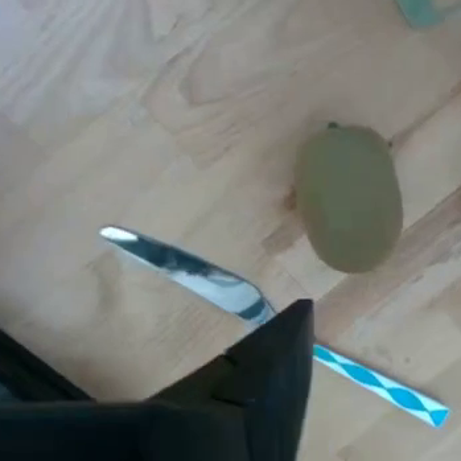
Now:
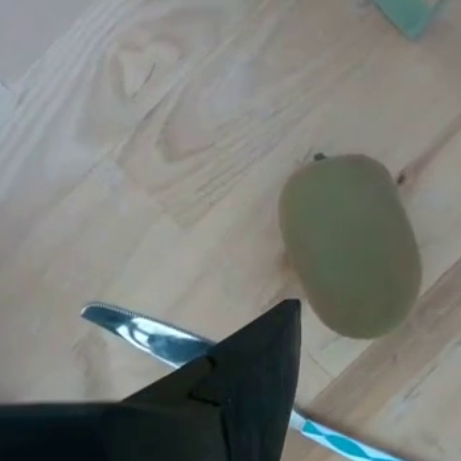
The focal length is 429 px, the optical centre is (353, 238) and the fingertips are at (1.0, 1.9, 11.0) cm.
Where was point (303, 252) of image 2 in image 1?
[315, 202]
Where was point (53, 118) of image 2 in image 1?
[78, 49]
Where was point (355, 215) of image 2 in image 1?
[361, 177]
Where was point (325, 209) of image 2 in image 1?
[338, 169]
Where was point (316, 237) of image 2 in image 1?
[328, 191]
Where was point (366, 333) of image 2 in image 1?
[350, 269]
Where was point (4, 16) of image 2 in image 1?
out of view
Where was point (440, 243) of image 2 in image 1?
[411, 202]
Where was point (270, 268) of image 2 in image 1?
[273, 208]
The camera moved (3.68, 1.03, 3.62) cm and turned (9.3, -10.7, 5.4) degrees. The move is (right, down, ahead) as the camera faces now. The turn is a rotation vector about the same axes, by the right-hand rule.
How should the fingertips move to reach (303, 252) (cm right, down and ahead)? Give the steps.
Match in image 1: (315, 202)
Lens distortion: small
With the camera's turn undone = (315, 202) rotated by (-9.3, 10.7, -5.4) degrees = (395, 272)
Disparity in x = 395 - 303 = 92 px
Pixels from centre = 395 - 353 = 42 px
Depth = (focal length * move right - pixels from centre * move ahead) / disparity = (429 * 3.68 - 42 * 3.62) / 92 = (1578.72 - 152.04) / 92 = 1426.68 / 92 = 15.5 cm
Right of the camera = (x - centre x) * depth / focal length = (303 - 353) * 15.5 / 429 = -1.8 cm
Down from the camera = (y - centre y) * depth / focal length = (252 - 238) * 15.5 / 429 = 0.5 cm
From the fingertips = (right, down, depth) - fingertips = (-1.8, 0.5, 15.5) - (1.0, 1.9, 11.0) = (-2.8, -1.4, 4.5) cm
Would the fingertips close on that exact spot? no
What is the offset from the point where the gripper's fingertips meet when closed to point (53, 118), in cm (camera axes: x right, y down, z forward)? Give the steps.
Match in image 1: (78, 49)
Lens distortion: small
With the camera's turn undone = (78, 49) rotated by (-9.3, 10.7, -5.4) degrees = (179, 160)
Disparity in x = 179 - 53 = 126 px
Pixels from centre = 179 - 353 = -174 px
Depth = (focal length * move right - pixels from centre * move ahead) / disparity = (429 * 3.68 - (-174) * 3.62) / 126 = (1578.72 - (-629.88)) / 126 = 2208.6 / 126 = 17.5 cm
Right of the camera ≈ -12.4 cm
Down from the camera ≈ -5.0 cm
From the fingertips = (right, down, depth) - fingertips = (-12.4, -5.0, 17.5) - (1.0, 1.9, 11.0) = (-13.4, -6.9, 6.5) cm
Would the fingertips close on that exact spot? no
